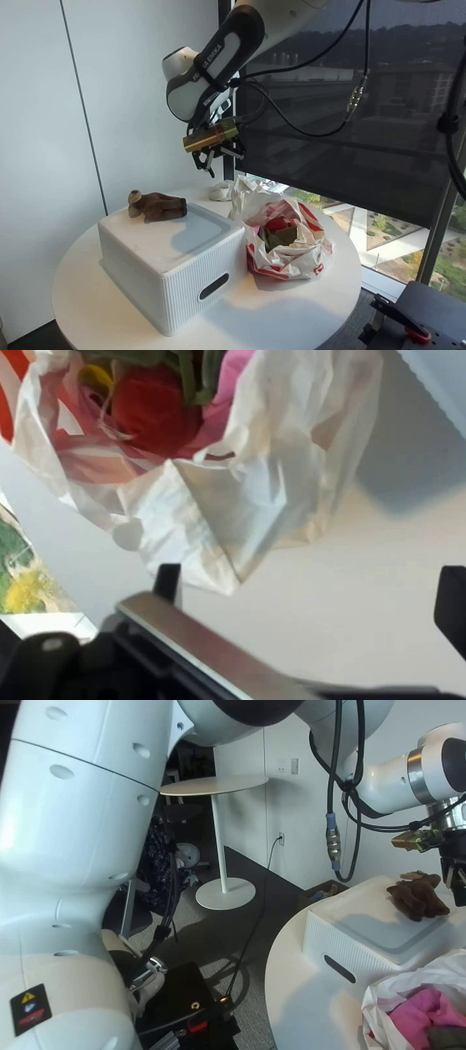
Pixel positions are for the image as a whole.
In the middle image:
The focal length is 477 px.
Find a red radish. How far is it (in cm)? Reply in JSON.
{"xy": [155, 408], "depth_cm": 38.3}
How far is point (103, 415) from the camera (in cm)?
39.5
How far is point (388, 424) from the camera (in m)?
0.37
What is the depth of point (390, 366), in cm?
34.9
